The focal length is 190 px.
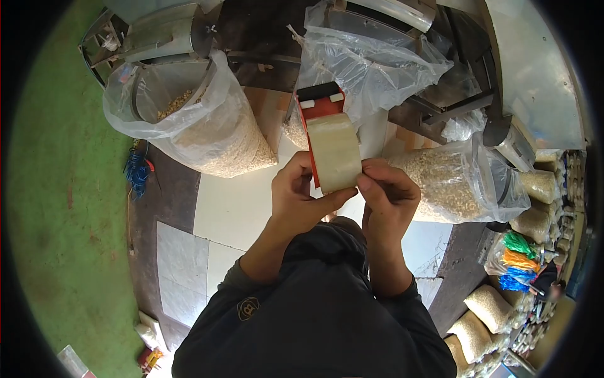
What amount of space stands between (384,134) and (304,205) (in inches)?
60.36

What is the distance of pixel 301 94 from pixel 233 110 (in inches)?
21.21

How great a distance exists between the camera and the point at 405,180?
0.203 m

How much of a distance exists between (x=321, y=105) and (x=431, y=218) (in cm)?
86.4

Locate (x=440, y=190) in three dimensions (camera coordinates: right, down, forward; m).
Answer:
(0.621, 0.003, 0.722)

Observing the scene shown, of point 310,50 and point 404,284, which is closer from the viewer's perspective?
point 404,284

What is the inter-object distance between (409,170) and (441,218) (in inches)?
11.67

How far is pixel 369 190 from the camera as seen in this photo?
7.89 inches

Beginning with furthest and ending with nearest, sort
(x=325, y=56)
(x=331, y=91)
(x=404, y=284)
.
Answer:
(x=325, y=56) → (x=404, y=284) → (x=331, y=91)

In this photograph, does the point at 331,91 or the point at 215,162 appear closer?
the point at 331,91

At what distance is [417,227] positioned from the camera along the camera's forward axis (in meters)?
1.615

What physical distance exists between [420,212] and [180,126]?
101.8cm

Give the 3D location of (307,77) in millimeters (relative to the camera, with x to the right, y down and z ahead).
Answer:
(14, -431, 660)

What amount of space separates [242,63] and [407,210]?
73.01 inches

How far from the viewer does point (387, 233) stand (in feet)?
0.698

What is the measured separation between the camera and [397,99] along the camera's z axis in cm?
56.2

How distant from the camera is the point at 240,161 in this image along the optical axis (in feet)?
3.407

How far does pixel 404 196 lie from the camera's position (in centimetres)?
21.3

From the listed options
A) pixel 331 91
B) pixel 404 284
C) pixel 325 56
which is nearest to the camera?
pixel 331 91

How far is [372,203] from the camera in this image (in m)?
0.200

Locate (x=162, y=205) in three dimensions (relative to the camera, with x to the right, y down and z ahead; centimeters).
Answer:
(-139.0, 15.5, 153.9)

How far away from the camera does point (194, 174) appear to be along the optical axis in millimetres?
1471
